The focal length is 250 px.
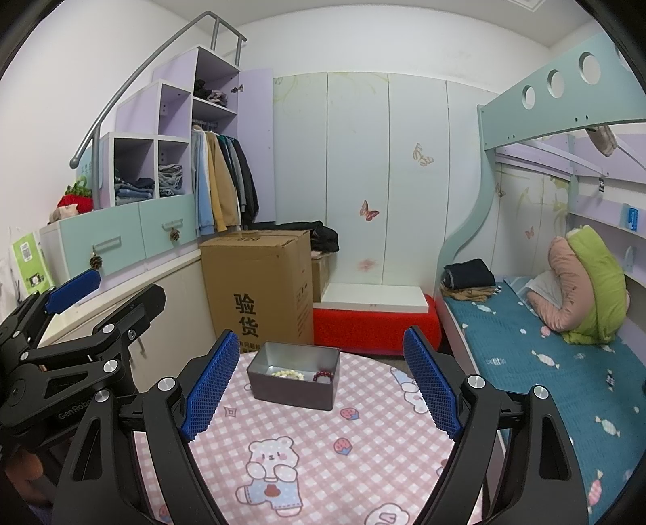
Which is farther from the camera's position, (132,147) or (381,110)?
(381,110)

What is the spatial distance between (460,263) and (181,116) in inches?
73.76

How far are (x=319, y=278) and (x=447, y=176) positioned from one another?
1.053m

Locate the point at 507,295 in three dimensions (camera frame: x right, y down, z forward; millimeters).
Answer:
(1237, 175, 1285)

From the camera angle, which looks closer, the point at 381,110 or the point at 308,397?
the point at 308,397

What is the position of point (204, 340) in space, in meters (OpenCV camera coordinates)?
(-0.578, 0.365, 1.146)

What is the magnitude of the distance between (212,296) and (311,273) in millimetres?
524

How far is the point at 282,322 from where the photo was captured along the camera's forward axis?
108.8cm

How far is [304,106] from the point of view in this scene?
1.421 m

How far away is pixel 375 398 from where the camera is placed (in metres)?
0.391

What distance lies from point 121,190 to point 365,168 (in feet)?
4.444

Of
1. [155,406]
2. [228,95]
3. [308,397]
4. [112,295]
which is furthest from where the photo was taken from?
[228,95]

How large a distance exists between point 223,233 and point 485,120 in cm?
176.2

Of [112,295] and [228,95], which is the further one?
[228,95]

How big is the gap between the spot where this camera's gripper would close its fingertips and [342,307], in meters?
1.356

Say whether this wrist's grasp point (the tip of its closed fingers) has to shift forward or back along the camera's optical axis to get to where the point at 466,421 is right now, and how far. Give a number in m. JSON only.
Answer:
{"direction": "back", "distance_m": 0.070}

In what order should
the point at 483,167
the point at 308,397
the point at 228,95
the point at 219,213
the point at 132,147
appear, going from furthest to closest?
the point at 228,95
the point at 483,167
the point at 219,213
the point at 132,147
the point at 308,397

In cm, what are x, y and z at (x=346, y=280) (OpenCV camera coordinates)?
(19.5, 7.8, 175.4)

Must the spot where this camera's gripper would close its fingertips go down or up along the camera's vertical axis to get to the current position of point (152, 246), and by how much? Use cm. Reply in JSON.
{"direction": "up", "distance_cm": 13.2}

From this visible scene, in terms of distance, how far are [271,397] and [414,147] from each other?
156.1 centimetres

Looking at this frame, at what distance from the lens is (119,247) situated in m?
0.723

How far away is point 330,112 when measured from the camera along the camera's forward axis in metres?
1.405

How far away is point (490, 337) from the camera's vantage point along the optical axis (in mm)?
940

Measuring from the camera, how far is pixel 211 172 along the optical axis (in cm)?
114.6

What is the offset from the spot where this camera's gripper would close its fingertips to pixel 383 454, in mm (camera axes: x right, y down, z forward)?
(93, 231, 148)

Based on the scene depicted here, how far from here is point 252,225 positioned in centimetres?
161.9

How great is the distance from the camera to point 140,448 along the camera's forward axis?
0.242m
